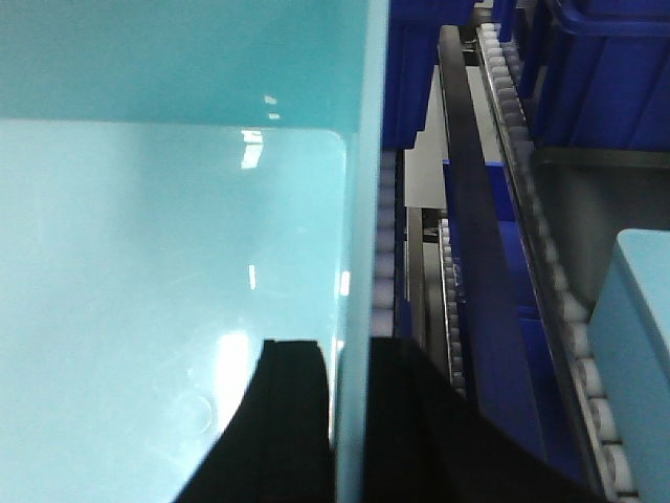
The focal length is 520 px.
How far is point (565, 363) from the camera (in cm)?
41.3
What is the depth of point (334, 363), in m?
0.236
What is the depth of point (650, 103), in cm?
55.2
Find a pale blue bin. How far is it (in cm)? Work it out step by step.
Position in the image: (629, 327)
Opposite edges: (629, 230), (629, 458)
Size in pixels = 458 - 230 = 228 px
Real size: about 15.4 cm
Depth = focal length * real size / size in pixels = 520 * 15.4 / 228 = 35.1 cm
